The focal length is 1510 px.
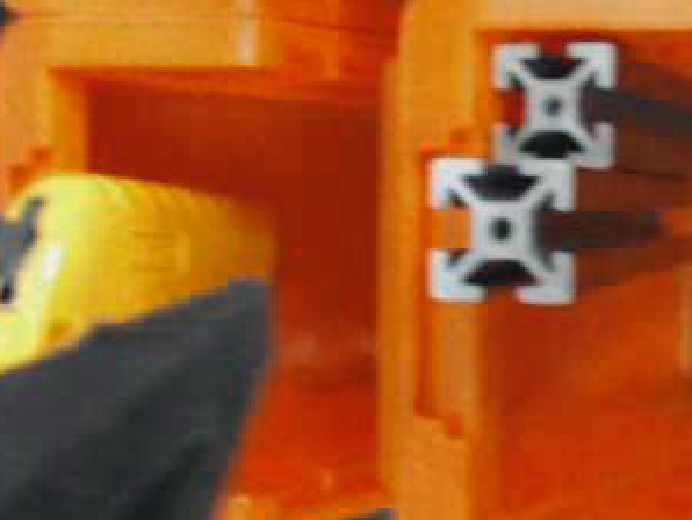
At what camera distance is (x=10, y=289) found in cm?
27.5

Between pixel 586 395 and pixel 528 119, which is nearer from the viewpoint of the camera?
pixel 528 119

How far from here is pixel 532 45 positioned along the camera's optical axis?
0.820ft

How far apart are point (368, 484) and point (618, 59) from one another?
4.52 inches

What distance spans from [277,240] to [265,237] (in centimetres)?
1.3

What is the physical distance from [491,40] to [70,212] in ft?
0.286

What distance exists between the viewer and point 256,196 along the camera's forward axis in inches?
14.84

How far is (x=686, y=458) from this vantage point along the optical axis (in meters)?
0.311

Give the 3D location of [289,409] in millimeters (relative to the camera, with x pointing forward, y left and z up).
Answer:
(370, 14, -36)

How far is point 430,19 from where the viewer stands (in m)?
0.251

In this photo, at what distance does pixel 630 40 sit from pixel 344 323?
169 millimetres

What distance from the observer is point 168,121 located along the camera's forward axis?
348 millimetres

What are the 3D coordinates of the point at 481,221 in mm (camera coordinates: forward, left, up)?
(213, -19, 5)

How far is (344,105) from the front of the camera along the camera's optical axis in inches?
15.24

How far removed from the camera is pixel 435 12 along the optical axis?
0.251 m

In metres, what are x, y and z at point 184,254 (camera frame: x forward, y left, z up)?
(0.324, 0.034, 0.001)

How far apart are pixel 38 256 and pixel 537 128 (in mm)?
94

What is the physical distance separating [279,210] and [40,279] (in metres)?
0.116

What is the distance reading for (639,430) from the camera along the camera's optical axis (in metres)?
0.338
